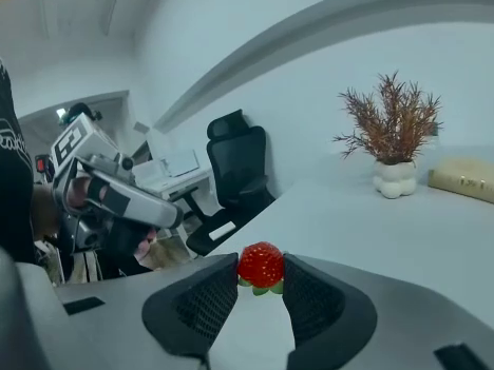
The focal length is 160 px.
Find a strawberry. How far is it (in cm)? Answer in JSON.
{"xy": [262, 265], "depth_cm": 8.8}
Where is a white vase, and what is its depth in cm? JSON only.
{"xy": [395, 180], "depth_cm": 29.0}
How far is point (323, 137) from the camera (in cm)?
84.9
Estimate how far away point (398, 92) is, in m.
0.215
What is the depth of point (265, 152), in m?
1.135
